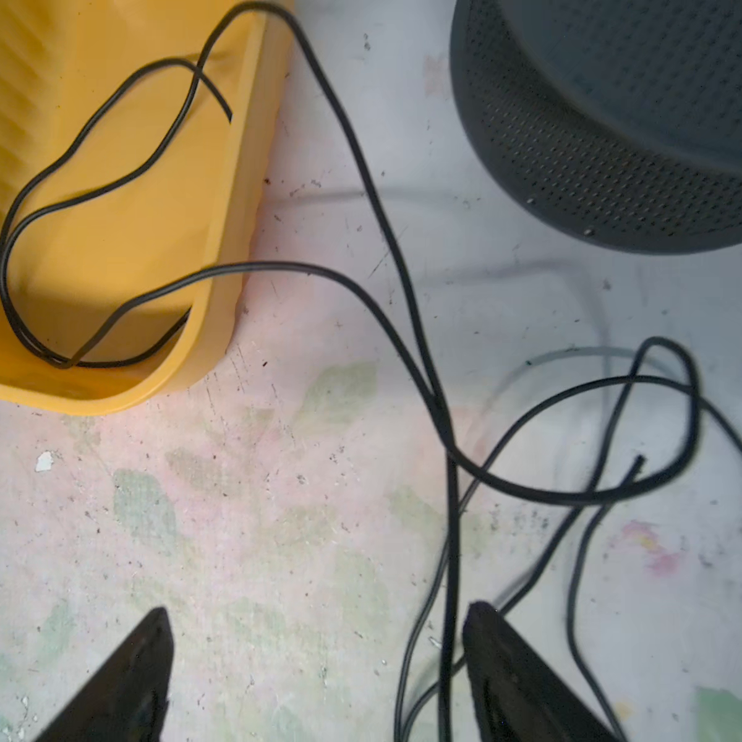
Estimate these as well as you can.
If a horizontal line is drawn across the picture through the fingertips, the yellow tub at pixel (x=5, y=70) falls above it.
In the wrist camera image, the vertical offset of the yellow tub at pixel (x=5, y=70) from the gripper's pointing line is 5.1 inches up.
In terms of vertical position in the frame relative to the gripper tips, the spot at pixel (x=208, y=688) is further down.
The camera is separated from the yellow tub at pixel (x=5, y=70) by 8.7 inches.
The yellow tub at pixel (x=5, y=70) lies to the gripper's left.
